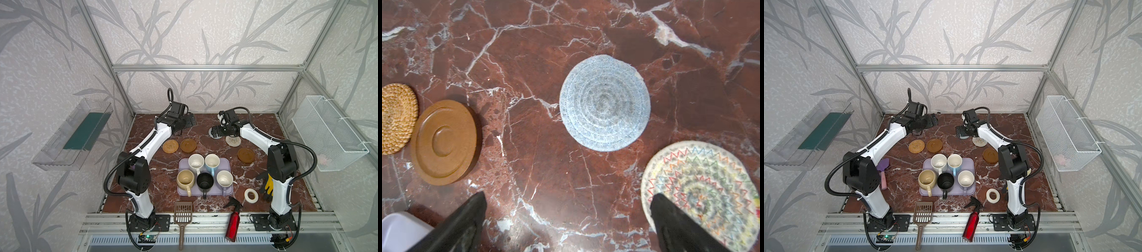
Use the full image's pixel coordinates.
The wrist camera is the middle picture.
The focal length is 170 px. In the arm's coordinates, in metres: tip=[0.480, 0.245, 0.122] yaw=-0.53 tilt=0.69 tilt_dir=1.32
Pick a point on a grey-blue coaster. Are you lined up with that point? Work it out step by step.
Grey-blue coaster: pixel (604, 103)
Going straight down, the gripper lands at: (584, 168)
Offset right in the picture ≈ 0.027 m
Offset up in the picture ≈ 0.071 m
Picture right, in the arm's axes = (cos(yaw), sin(yaw)) = (cos(-0.53), sin(-0.53)) = (0.863, -0.506)
Picture up, in the arm's axes = (-sin(yaw), cos(yaw)) = (0.506, 0.863)
Move = offset right · picture right + offset up · picture up = 0.027 · (0.863, -0.506) + 0.071 · (0.506, 0.863) = (0.059, 0.048) m
Goal = tip + move = (0.480, 0.245) + (0.059, 0.048) = (0.539, 0.293) m
Distance to move = √(0.059² + 0.048²) = 0.076 m
Lined up (within 0.02 m)? 0.076 ≥ 0.02, so no
